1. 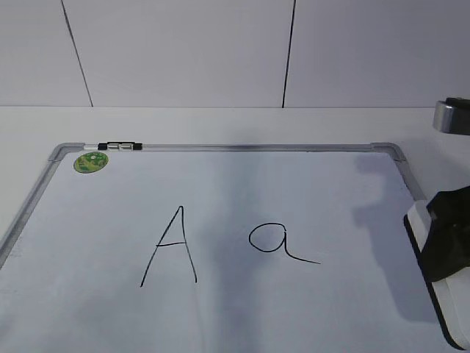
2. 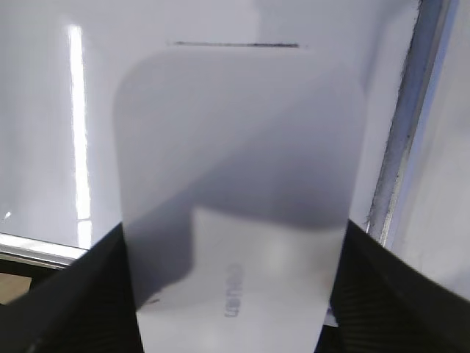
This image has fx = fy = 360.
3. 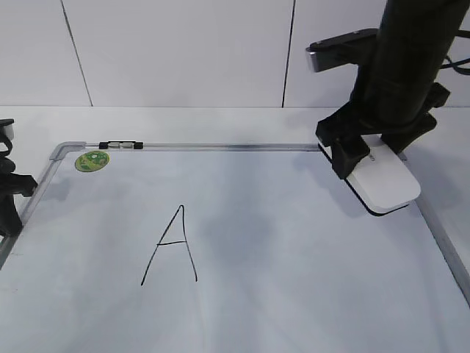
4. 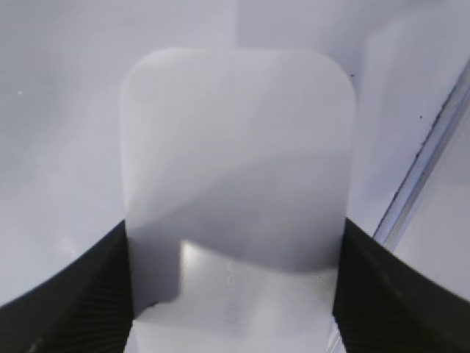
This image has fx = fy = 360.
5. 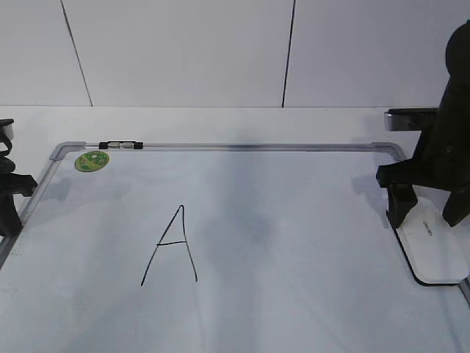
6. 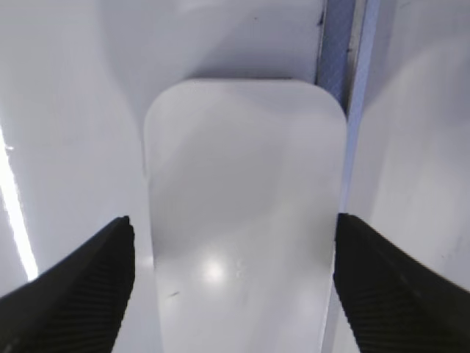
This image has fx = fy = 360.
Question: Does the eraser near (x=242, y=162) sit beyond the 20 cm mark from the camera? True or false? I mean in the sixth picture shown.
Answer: false

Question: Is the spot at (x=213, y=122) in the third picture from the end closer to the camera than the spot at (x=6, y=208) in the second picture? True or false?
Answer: true

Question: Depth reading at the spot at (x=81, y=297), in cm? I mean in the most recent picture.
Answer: 8.2

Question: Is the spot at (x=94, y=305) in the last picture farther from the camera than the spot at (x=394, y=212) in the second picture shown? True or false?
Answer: false

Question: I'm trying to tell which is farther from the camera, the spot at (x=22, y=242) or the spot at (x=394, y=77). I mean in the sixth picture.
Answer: spot at (x=22, y=242)

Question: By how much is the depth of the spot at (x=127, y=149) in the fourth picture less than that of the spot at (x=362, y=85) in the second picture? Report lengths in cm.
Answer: 12.1

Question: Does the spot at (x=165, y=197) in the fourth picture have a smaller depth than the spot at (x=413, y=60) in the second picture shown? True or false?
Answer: true

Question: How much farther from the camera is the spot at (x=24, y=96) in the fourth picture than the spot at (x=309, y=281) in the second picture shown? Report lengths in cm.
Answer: 11.4

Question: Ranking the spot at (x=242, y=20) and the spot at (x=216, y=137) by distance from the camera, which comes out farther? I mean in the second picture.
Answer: spot at (x=242, y=20)

